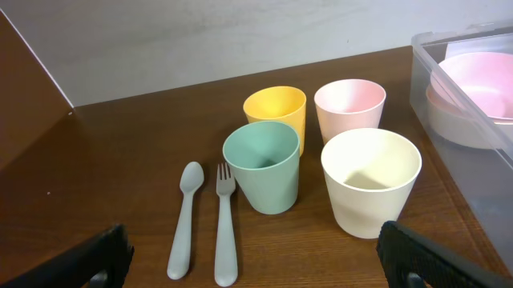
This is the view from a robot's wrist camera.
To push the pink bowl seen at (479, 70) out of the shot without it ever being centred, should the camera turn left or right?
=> left
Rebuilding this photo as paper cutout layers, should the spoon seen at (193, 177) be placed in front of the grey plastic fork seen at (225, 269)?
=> no
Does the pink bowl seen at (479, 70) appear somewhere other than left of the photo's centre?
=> yes
